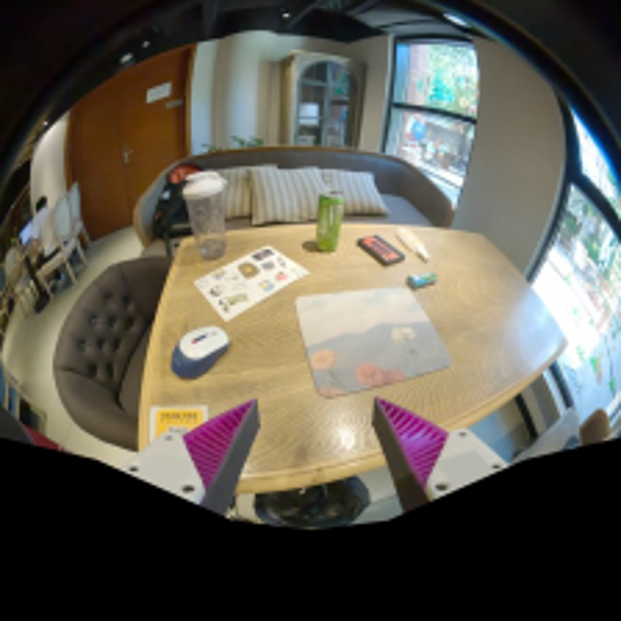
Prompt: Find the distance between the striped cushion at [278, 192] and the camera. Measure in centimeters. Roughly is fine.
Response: 120 cm

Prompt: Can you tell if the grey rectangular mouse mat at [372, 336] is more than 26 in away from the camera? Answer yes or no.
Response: No

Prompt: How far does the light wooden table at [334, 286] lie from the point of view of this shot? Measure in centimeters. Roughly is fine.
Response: 51 cm

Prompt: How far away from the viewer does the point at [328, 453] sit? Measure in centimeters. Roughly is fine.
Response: 28 cm

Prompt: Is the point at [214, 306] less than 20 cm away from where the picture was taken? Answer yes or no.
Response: No

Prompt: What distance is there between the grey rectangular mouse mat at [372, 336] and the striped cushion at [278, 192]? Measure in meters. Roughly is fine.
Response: 1.07 m

